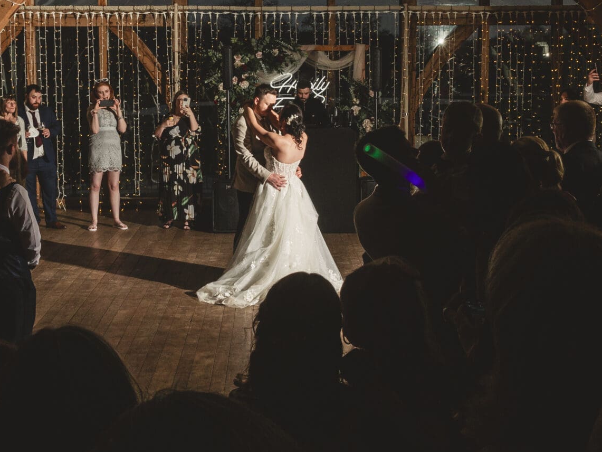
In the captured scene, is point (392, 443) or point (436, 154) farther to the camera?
point (436, 154)

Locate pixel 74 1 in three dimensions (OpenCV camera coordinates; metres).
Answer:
(-2.75, -2.73, 10.89)

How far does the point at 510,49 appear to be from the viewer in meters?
10.6

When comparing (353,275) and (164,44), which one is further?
(164,44)

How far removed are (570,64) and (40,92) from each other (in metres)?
5.93

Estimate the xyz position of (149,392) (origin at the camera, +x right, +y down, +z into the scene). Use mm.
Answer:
(-658, 717, 3966)

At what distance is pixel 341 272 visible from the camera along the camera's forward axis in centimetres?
661

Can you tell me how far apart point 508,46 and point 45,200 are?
5.62 metres

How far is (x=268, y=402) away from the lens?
5.44 ft

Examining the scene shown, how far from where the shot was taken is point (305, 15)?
1084 centimetres

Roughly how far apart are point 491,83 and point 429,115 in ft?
2.73

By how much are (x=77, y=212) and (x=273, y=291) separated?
8.37 metres

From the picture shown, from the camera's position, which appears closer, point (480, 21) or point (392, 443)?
point (392, 443)

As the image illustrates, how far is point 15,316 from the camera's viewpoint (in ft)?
10.6

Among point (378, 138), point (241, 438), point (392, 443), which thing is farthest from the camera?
point (378, 138)

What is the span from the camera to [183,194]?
8816 mm

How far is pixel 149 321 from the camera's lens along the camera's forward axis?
17.7 feet

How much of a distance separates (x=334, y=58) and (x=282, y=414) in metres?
9.31

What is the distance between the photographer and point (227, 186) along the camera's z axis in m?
8.56

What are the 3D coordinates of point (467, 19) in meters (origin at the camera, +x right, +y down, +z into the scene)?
(1.96, -2.44, 10.68)

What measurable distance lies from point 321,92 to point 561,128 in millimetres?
6137

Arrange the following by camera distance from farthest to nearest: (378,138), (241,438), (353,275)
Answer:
(378,138)
(353,275)
(241,438)

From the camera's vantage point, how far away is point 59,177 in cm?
1013
